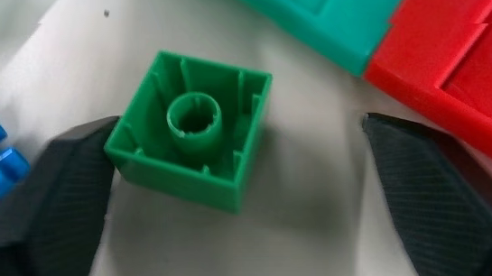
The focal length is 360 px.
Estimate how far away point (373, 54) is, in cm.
7.9
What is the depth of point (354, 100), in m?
0.106
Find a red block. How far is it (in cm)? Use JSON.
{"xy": [448, 57], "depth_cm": 7.1}
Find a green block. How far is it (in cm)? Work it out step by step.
Location: (183, 141)
Edges: (168, 193), (205, 60)
Apparent size = √((205 − 168)² + (193 − 60)²) = 138 px
True size ≈ 3.4 cm
Distance = focal length × true size / apparent size = 360 × 3.4 / 138 = 8.9 cm
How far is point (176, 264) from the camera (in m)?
0.084
